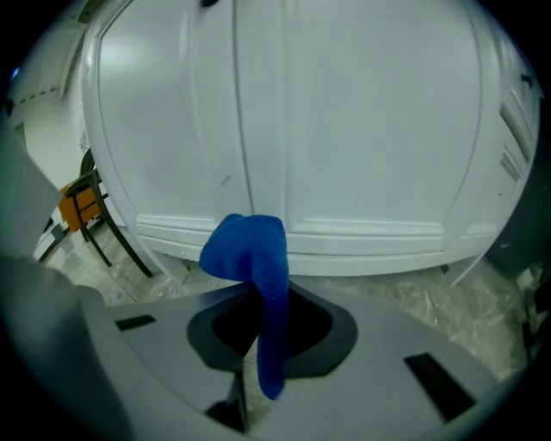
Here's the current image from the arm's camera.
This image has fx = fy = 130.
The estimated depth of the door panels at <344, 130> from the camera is 0.08 meters.
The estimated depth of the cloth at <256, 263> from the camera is 0.09 meters.
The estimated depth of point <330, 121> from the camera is 0.07 meters.
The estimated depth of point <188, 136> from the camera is 0.09 meters.
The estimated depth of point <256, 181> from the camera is 0.11 meters.
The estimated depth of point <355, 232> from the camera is 0.12 meters.
